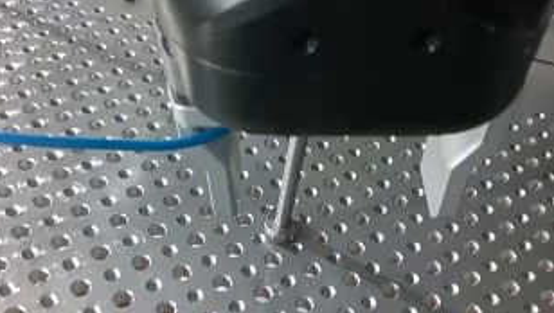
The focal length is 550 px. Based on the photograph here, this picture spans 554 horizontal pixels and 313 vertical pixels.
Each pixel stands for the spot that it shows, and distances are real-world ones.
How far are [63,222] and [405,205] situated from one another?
0.591ft

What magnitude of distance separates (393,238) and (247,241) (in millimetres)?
77

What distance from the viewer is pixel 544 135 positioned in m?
0.365

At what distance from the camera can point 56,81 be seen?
0.344m

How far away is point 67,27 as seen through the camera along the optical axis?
38.5 cm

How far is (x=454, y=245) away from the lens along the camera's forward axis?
0.289 metres

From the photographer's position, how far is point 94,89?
1.125 feet

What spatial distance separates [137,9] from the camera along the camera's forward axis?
1.341ft

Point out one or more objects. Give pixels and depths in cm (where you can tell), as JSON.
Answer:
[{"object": "black housing", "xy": [355, 22]}, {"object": "slim metal post", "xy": [292, 184], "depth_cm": 25.5}]

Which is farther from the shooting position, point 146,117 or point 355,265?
point 146,117

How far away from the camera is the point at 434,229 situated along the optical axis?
29.5 cm

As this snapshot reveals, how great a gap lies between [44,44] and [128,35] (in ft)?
0.179

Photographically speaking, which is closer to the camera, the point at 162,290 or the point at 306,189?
the point at 162,290

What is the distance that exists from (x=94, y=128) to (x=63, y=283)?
106 mm

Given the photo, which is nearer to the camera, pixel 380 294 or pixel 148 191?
pixel 380 294

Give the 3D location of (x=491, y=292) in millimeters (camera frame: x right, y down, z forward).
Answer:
(108, 68, 271)

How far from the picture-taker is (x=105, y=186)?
11.47 inches

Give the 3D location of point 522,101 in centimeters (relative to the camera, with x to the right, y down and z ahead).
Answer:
(17.4, -3.9, 38.6)
